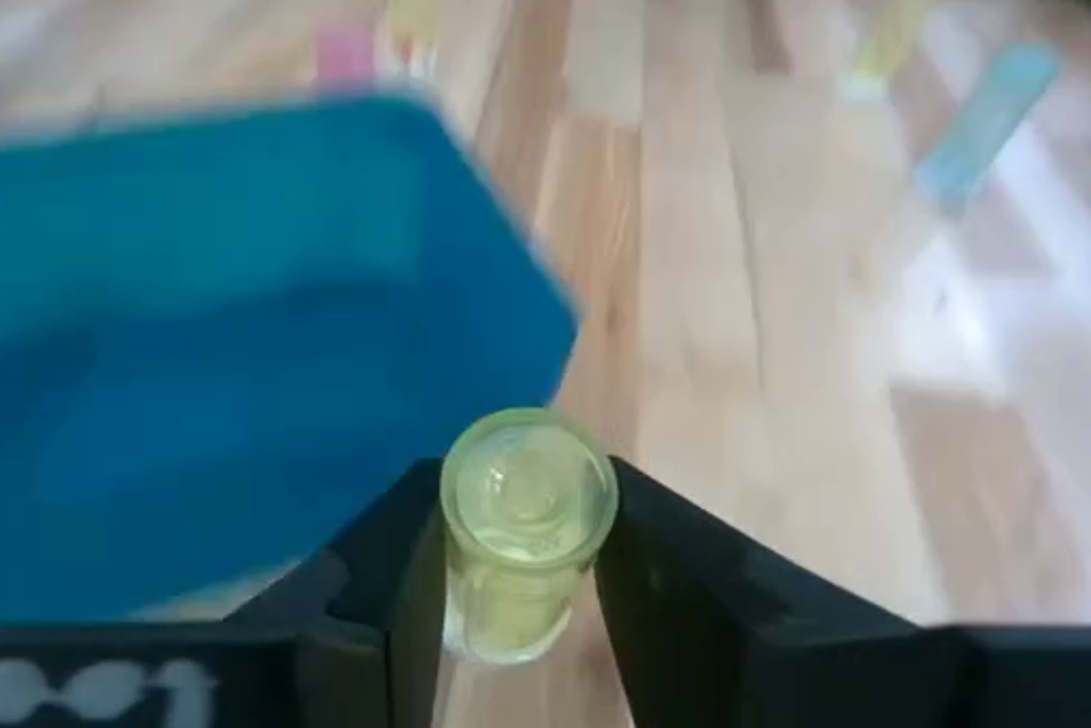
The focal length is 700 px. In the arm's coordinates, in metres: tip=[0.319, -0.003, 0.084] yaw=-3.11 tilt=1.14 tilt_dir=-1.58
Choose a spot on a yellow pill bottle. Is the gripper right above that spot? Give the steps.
Yellow pill bottle: at (522, 523)
Spot straight below the gripper: (527, 493)
Offset right in the image: about -0.003 m
Offset up in the image: about -0.015 m
Image right, in the arm's axes = (cos(yaw), sin(yaw)) = (cos(-3.11), sin(-3.11)) = (-1.000, -0.032)
Image up, in the arm's axes = (-sin(yaw), cos(yaw)) = (0.032, -1.000)
Move = offset right * image right + offset up * image up = -0.003 * (-1.000, -0.032) + (-0.015) * (0.032, -1.000) = (0.003, 0.015) m
Target = tip + move = (0.319, -0.003) + (0.003, 0.015) = (0.322, 0.012) m
Distance to move = sqrt(0.003^2 + 0.015^2) = 0.015 m
Lined up (within 0.02 m)? 0.015 < 0.02, so yes
